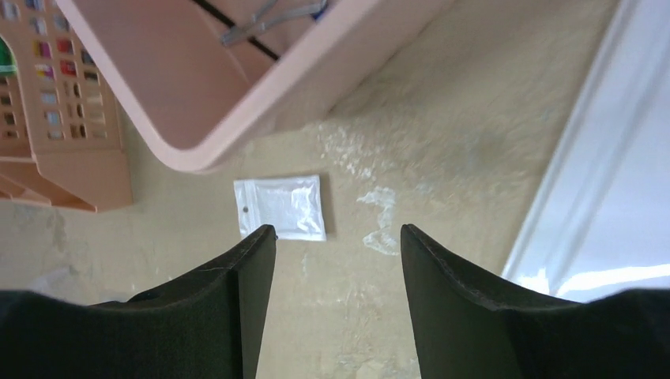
distance between the bag at (281, 207) and the spot at (491, 71): 208 millimetres.
the bag at (281, 207) depth value: 325 millimetres.
the spot at (533, 234) distance to camera: 236 millimetres.
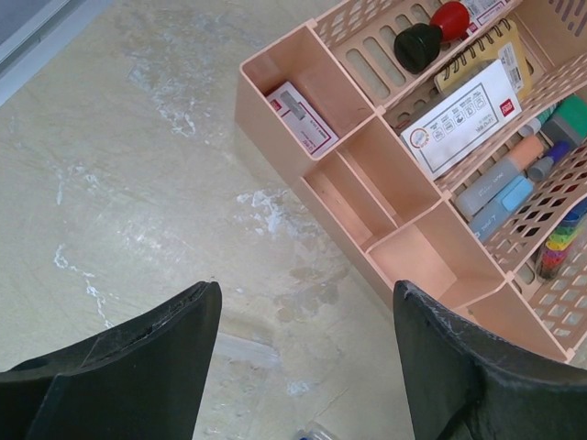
distance between the spot at (566, 281) and the peach organizer at (362, 197): 227 millimetres.
the peach organizer at (362, 197) depth value: 318 millimetres.
the spot at (434, 253) distance to camera: 343 millimetres.
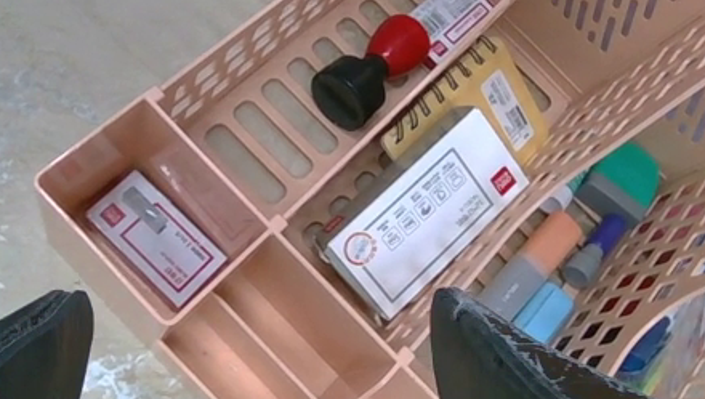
distance between the spot at (100, 189) and the spot at (668, 68): 295 millimetres.
the spot at (68, 4) depth value: 391 millimetres.
the spot at (100, 189) distance to camera: 350 millimetres.
